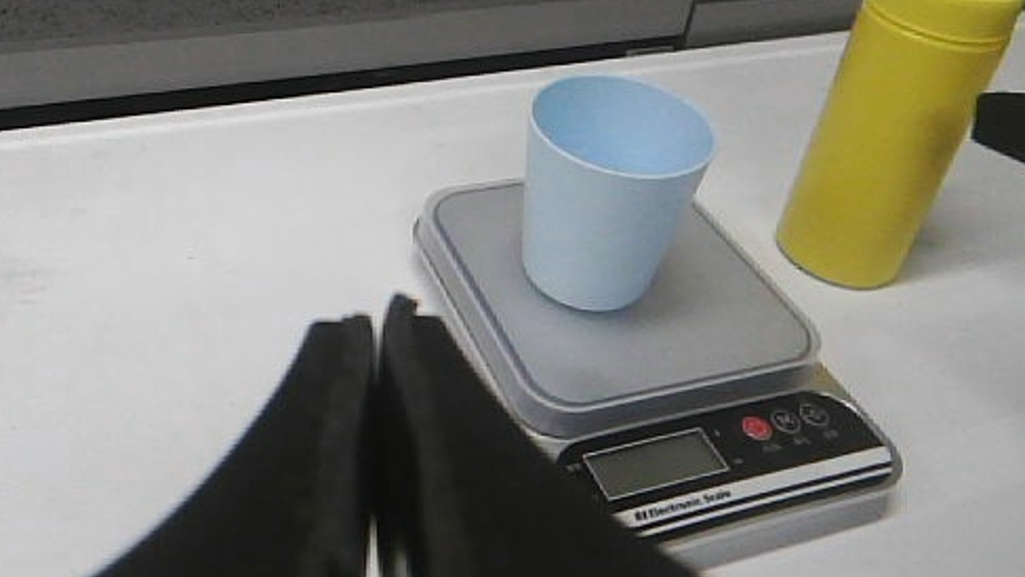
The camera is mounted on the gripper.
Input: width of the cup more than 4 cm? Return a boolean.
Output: True
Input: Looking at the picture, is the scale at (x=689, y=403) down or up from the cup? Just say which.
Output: Down.
